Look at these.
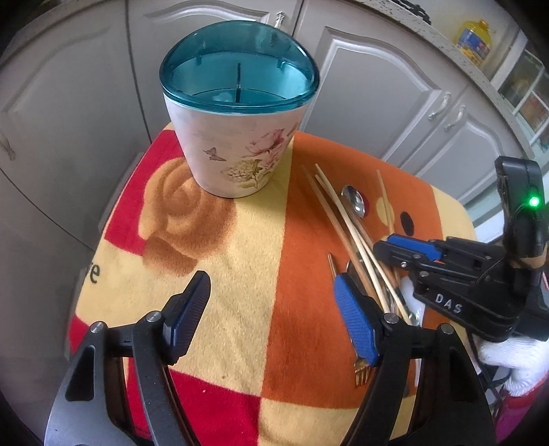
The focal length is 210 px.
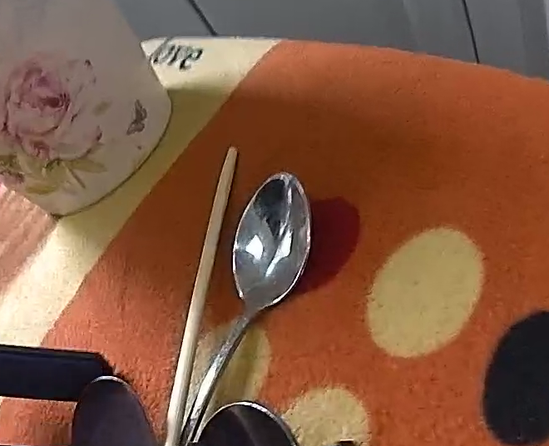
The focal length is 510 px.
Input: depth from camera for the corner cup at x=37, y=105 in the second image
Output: 18.9 cm or so.
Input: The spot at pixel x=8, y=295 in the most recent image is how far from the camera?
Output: I'd estimate 22.8 cm.
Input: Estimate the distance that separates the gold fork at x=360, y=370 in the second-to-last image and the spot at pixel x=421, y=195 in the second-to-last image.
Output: About 27.3 cm, straight-line.
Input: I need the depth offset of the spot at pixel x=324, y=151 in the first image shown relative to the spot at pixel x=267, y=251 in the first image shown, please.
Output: The spot at pixel x=324, y=151 in the first image shown is 7.5 cm farther back.
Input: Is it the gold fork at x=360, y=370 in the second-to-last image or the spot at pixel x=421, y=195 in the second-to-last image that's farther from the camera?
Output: The spot at pixel x=421, y=195 in the second-to-last image is farther.
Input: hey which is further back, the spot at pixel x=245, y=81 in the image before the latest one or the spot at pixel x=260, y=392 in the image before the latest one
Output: Farther: the spot at pixel x=245, y=81 in the image before the latest one
